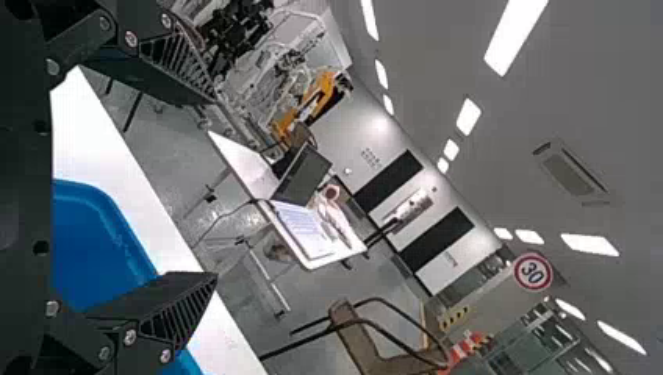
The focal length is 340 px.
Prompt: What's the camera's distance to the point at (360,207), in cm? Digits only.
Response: 919

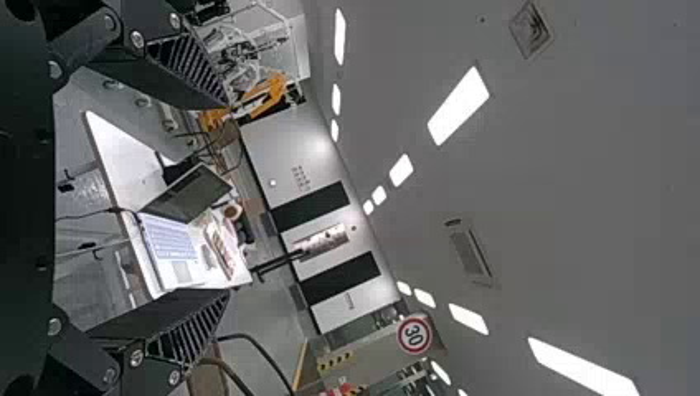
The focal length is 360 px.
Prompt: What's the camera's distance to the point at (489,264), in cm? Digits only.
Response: 390

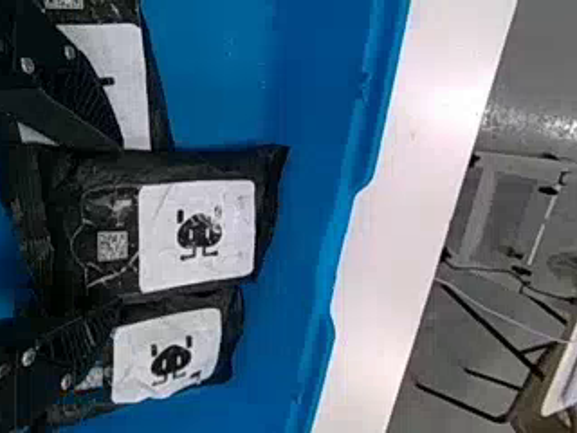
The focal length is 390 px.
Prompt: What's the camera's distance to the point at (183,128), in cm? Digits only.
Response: 22

